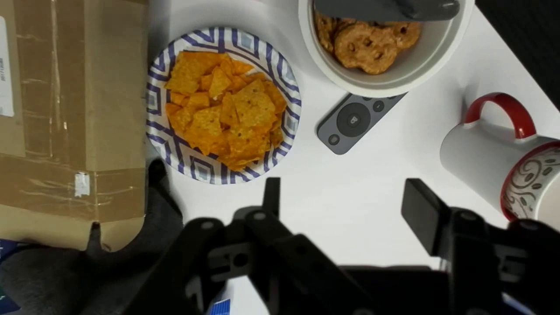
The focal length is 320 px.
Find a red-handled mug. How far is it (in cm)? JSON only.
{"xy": [488, 151], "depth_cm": 31.6}
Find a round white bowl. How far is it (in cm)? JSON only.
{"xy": [422, 59], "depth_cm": 29.9}
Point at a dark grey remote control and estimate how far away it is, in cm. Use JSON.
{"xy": [356, 114], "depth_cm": 35.0}
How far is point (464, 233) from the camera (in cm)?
10.5
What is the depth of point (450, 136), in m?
0.374
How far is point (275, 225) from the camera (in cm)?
11.6
